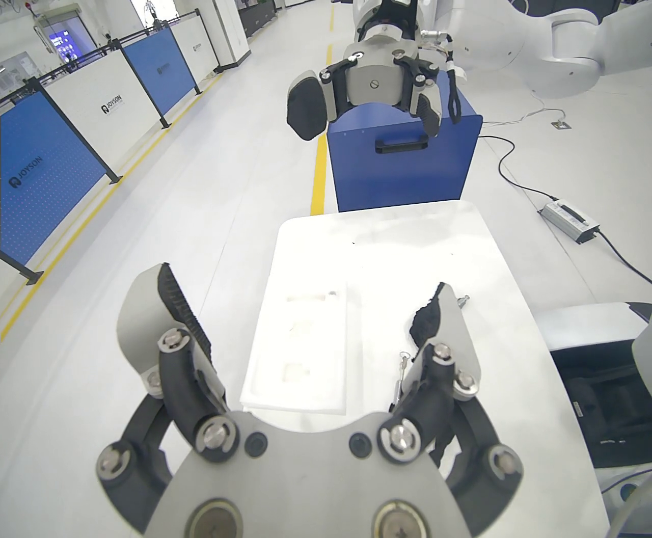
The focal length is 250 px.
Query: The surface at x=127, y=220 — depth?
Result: Its depth is about 86.8 inches.
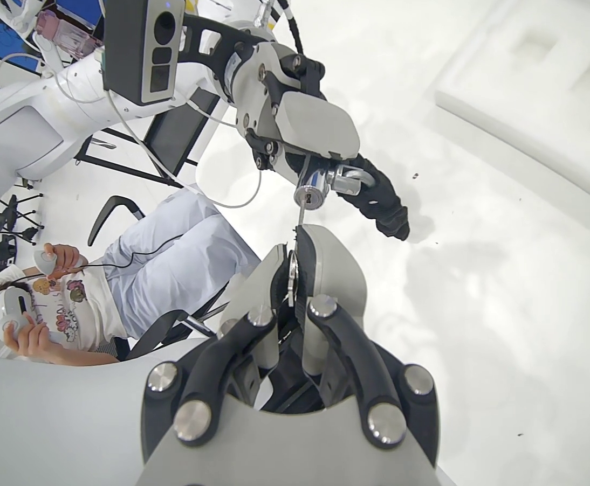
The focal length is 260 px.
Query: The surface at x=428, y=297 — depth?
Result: Its depth is about 14.4 inches.
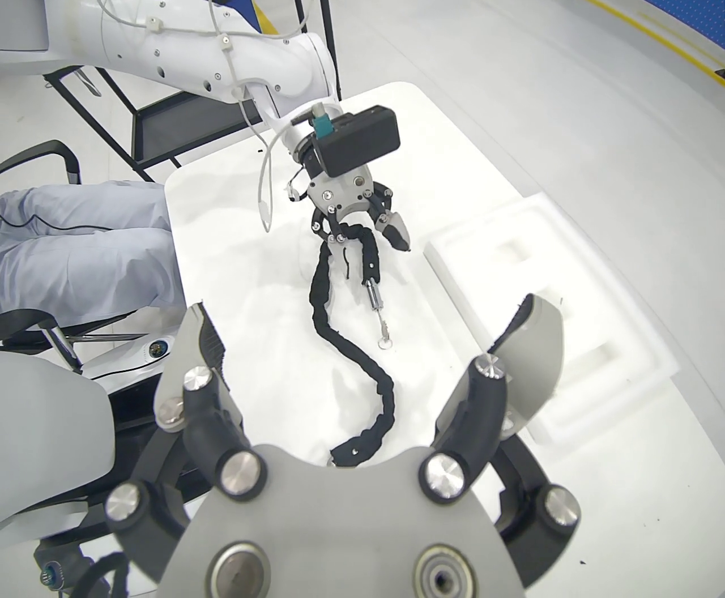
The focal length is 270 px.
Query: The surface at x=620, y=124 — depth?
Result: Its depth is about 50.0 inches.
